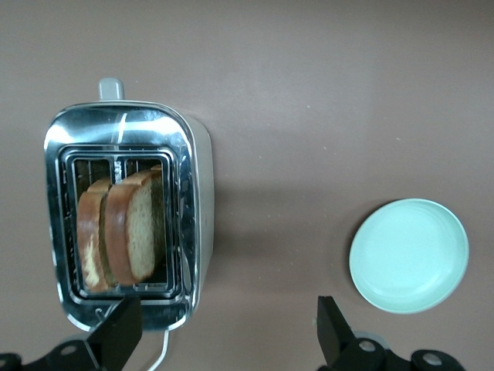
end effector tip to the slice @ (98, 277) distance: 177 mm
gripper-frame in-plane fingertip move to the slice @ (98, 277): left by 132 mm, then down by 32 mm
